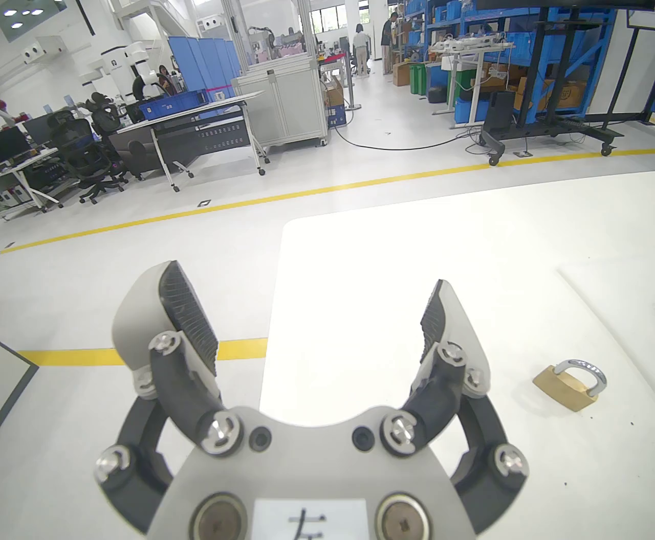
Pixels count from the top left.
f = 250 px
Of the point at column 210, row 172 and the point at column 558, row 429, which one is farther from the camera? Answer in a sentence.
I think the point at column 210, row 172.

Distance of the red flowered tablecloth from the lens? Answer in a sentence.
I can't tell, because I don't see any red flowered tablecloth.

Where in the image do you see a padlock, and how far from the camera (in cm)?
column 568, row 385, 21.0cm

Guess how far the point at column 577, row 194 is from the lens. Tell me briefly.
Maybe 43.2cm.

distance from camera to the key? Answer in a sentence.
I don't see the key anywhere in the frame.

